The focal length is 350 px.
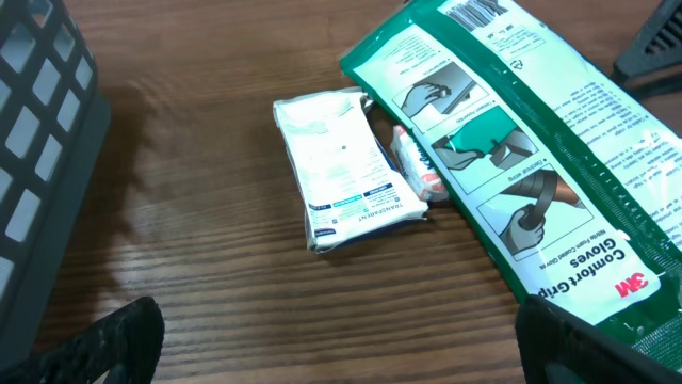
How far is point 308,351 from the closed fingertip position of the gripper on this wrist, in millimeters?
119

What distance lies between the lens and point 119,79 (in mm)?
304

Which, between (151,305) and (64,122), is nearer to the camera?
(151,305)

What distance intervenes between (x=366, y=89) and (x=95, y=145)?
0.206m

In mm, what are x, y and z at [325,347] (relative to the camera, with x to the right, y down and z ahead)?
(-10, 89, 199)

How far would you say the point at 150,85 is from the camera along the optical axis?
300mm

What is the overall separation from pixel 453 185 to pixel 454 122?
45 millimetres

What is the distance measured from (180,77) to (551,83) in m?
0.295

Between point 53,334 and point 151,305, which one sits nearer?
point 151,305

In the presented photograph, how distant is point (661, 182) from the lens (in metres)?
0.195

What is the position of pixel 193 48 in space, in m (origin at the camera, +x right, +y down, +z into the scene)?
(-0.141, -0.137, 0.325)

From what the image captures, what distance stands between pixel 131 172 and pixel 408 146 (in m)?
0.203

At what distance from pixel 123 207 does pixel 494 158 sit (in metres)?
0.254

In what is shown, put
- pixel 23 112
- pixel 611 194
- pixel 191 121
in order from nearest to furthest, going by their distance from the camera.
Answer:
pixel 23 112 < pixel 611 194 < pixel 191 121

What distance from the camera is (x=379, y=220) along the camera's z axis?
0.211 m

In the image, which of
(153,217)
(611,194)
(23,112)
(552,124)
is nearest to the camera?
(23,112)

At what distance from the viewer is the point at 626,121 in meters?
0.210

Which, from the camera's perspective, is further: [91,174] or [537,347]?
[91,174]

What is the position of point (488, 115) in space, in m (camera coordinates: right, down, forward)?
(0.097, -0.051, 0.229)

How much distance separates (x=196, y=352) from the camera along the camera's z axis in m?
0.197

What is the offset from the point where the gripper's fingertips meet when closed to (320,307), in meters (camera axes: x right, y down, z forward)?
(-0.012, 0.036, 0.114)

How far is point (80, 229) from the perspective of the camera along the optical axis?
232 mm

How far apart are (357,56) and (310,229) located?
0.156 m

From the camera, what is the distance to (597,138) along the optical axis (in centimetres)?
20.9

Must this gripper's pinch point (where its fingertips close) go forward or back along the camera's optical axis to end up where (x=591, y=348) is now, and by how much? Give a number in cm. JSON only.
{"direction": "back", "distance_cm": 2.8}

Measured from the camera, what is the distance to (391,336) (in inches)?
7.95

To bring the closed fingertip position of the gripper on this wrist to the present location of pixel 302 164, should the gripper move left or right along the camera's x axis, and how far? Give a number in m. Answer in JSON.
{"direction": "left", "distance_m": 0.025}
